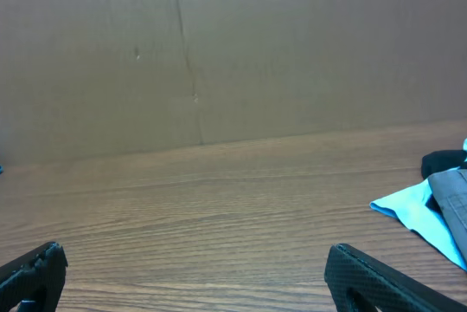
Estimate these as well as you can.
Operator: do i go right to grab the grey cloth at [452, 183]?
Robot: Yep.
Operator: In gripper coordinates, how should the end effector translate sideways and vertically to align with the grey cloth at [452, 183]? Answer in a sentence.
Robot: To center the grey cloth at [452, 183] on the tool axis, the gripper moves 29.6 centimetres to the right and 9.2 centimetres down.
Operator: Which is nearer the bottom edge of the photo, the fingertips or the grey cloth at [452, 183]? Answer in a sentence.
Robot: The fingertips are nearer the bottom of the photo than the grey cloth at [452, 183].
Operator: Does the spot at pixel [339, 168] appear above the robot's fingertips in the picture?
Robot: Yep.
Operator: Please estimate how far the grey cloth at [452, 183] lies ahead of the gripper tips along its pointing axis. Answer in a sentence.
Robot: In the pointing direction, the distance still to close between the jaws and the grey cloth at [452, 183] is 20.9 centimetres.
